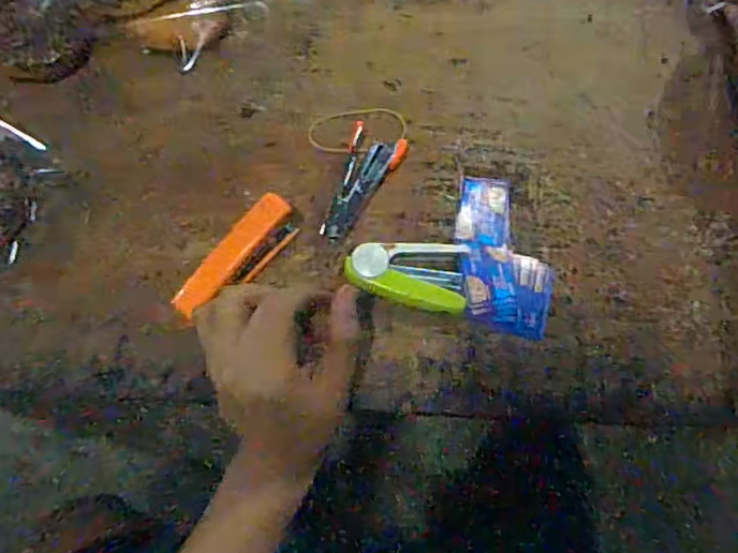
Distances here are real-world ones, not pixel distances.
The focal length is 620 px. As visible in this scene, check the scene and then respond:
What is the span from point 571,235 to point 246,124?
0.882 ft

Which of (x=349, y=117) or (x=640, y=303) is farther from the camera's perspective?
(x=349, y=117)

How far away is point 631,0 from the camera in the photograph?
1.733ft

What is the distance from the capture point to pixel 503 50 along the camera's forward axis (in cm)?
52.1

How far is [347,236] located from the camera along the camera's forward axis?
0.458m

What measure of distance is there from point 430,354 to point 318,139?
193mm

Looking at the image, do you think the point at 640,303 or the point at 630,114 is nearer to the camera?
the point at 640,303

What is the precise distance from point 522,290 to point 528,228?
0.167 ft

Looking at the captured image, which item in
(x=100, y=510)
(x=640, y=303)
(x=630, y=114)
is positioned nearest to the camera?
(x=100, y=510)

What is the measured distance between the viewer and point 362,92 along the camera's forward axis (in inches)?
19.86

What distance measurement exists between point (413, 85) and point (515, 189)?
122 millimetres

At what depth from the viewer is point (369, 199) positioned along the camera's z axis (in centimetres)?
46.8

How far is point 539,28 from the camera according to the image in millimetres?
530

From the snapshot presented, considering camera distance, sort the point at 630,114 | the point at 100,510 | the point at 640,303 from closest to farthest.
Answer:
the point at 100,510
the point at 640,303
the point at 630,114

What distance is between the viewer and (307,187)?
484 millimetres

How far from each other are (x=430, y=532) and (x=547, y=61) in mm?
389

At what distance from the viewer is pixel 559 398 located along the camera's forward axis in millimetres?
433

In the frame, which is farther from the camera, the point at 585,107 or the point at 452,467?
the point at 585,107

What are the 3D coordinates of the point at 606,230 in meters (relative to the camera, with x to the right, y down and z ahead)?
(0.185, -0.035, 0.466)

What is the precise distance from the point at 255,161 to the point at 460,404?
0.243 metres

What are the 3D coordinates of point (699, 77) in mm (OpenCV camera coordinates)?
(278, -167, 497)

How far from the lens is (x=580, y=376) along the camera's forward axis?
0.432 meters

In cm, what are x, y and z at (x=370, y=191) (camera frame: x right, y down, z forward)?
(0.2, -6.5, 46.8)
